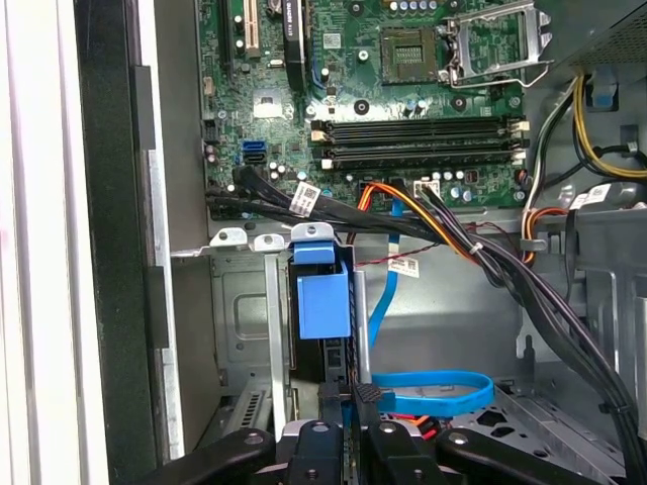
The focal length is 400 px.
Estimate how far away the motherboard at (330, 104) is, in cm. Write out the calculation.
Real span ≈ 24.5 cm
Edges: (201, 104), (522, 104)
Span in the image = 522 − 201 = 321 px
Depth = focal length × real span / span in the image = 400 × 24.5 / 321 = 30.5 cm
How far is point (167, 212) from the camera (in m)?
0.156
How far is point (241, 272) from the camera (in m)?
0.320
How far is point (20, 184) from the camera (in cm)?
32.2
